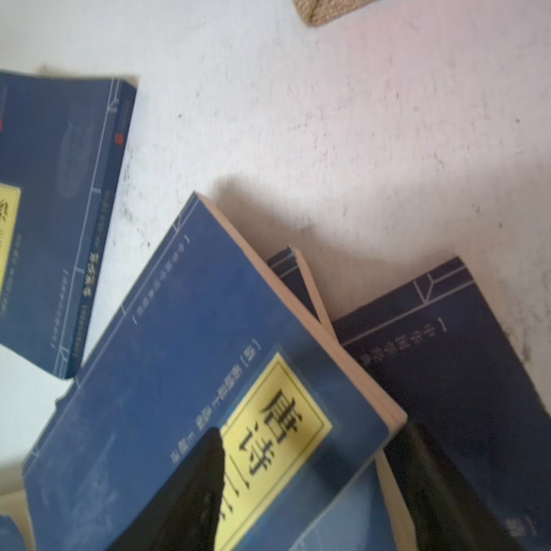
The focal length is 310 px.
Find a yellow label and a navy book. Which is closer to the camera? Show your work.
Yellow label: pixel (278, 425), depth ≈ 9.9 cm
Navy book: pixel (21, 291), depth ≈ 22.8 cm
Depths: 9.9 < 22.8
Closer: yellow label
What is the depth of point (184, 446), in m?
0.124
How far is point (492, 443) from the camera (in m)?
0.105
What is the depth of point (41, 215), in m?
0.225
